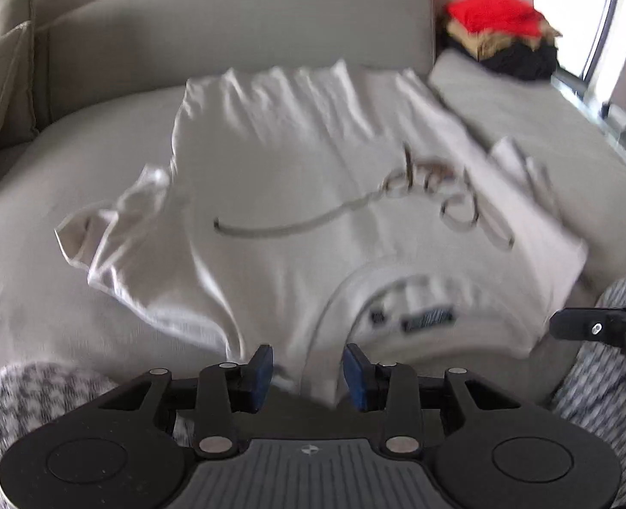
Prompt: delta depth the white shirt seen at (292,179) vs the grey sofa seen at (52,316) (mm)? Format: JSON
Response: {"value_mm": 120}

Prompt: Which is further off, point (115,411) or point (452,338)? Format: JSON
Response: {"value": "point (452,338)"}

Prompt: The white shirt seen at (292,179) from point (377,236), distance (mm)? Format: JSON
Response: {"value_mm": 106}

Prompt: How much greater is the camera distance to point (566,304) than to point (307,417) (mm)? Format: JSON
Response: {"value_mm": 57}

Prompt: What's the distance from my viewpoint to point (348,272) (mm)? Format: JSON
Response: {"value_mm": 215}

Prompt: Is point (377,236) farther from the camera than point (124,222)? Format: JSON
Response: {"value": true}

